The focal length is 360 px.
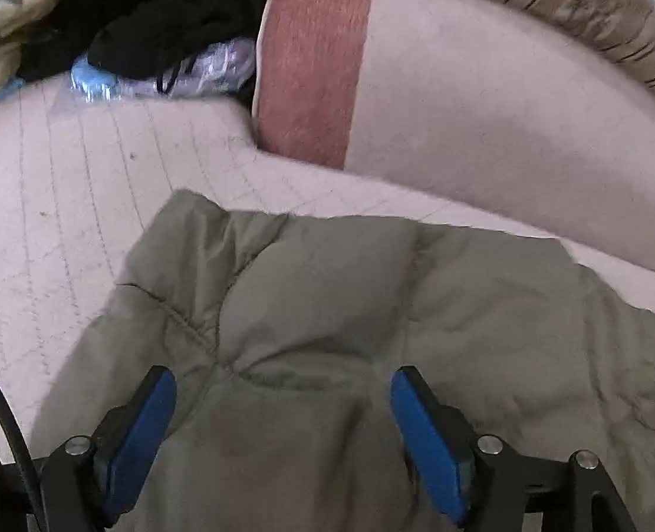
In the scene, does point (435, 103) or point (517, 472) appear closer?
point (517, 472)

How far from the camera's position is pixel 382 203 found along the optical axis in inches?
13.38

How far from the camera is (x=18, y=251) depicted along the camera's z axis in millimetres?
208

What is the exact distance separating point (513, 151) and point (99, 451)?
0.397m

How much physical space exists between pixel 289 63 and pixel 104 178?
0.680ft

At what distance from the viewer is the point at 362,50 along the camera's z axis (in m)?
0.292

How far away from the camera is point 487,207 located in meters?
0.371

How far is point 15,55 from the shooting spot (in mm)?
289

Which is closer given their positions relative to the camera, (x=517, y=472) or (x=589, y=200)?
(x=517, y=472)

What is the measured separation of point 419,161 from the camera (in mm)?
347

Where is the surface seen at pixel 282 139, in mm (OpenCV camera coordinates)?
(-45, -131, 356)

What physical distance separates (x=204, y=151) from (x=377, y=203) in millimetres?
170

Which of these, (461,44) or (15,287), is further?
(461,44)

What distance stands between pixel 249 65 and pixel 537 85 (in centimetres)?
30.9

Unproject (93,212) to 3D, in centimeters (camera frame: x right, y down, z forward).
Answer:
(-18.5, -4.5, 24.4)

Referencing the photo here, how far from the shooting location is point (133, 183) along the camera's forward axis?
0.880 feet

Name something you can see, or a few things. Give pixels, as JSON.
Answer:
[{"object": "olive padded jacket", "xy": [345, 306]}]

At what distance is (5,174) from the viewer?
0.241 meters
